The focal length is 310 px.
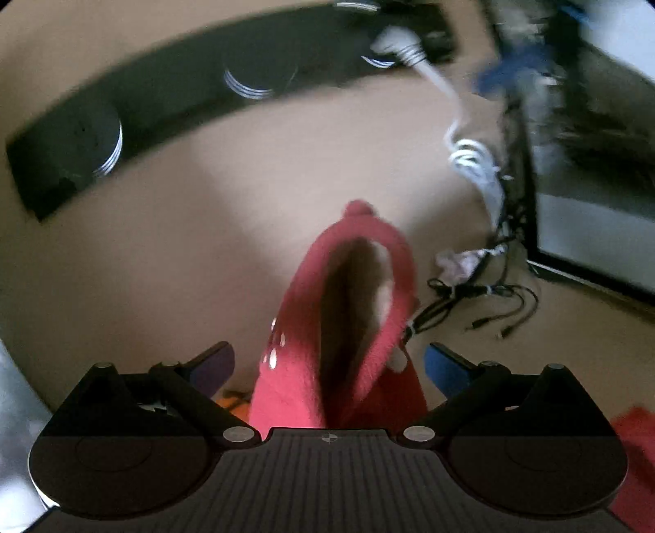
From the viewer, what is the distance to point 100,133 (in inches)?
6.73

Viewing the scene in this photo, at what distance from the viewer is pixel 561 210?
28.2 cm

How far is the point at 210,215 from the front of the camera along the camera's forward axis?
9.81 inches

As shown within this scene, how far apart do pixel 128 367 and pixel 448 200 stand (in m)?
0.41

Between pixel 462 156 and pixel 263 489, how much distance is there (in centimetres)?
37.6

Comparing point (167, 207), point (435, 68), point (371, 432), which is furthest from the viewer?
point (435, 68)

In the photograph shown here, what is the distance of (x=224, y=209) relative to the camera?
9.96 inches

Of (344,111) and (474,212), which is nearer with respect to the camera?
(344,111)

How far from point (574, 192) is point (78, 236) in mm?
517

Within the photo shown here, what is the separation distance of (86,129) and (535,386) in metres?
0.30

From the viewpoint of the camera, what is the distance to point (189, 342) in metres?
0.27

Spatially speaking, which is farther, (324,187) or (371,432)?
(324,187)

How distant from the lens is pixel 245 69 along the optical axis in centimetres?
20.3

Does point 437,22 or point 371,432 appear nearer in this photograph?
point 371,432

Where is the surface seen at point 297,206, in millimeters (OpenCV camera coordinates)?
(-27, -58, 281)

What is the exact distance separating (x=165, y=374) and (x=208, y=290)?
187mm

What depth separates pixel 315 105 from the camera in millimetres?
261

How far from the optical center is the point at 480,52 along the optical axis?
0.32 m

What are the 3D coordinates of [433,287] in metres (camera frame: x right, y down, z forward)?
(0.131, 0.022, 0.358)

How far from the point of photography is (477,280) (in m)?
0.35

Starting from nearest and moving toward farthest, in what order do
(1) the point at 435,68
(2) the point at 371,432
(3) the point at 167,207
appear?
(2) the point at 371,432, (3) the point at 167,207, (1) the point at 435,68

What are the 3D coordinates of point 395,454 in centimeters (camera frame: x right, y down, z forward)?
(1.4, 3.8, 5.3)

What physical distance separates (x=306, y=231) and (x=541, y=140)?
1.047 ft
